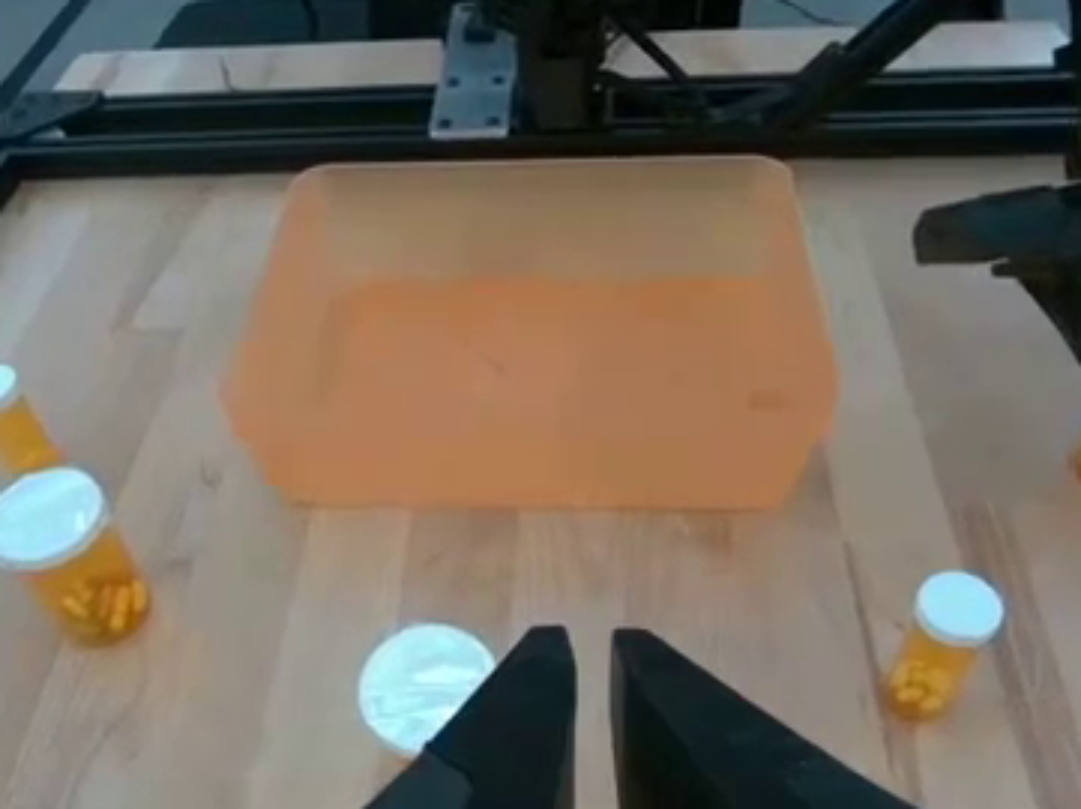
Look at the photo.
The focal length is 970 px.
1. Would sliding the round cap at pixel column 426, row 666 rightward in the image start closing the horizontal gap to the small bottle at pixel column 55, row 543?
No.
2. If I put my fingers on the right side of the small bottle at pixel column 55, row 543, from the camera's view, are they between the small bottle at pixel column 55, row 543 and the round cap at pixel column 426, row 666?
Yes.
